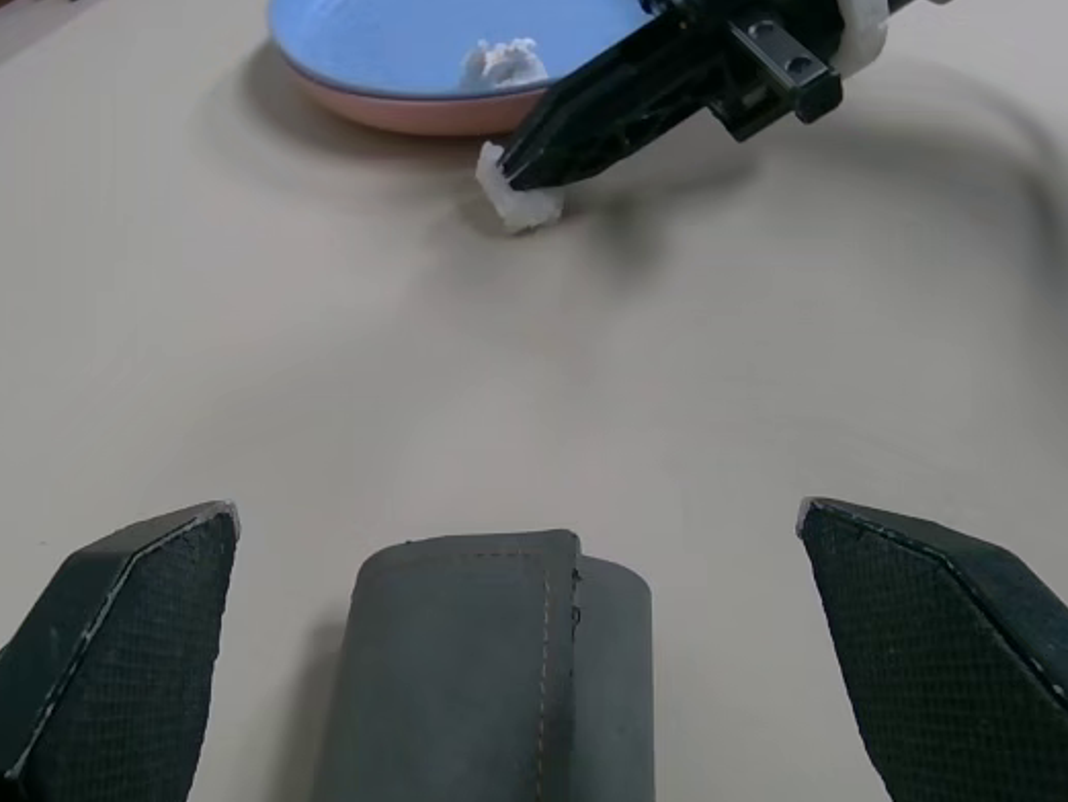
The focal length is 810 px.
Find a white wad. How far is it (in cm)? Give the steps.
Location: (521, 197)
Opposite edges: (476, 170), (551, 223)
Size in the image = √((551 - 476)² + (223 - 170)²) = 92 px
True size ≈ 3.2 cm
Depth = focal length · true size / size in the image = 810 · 3.2 / 92 = 28.2 cm
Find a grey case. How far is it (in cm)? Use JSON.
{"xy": [486, 743], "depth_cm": 13.6}
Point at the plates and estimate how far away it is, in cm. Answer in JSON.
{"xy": [406, 48], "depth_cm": 36.6}
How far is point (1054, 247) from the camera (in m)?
0.24
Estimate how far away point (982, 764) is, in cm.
6.8
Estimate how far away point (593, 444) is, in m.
0.22
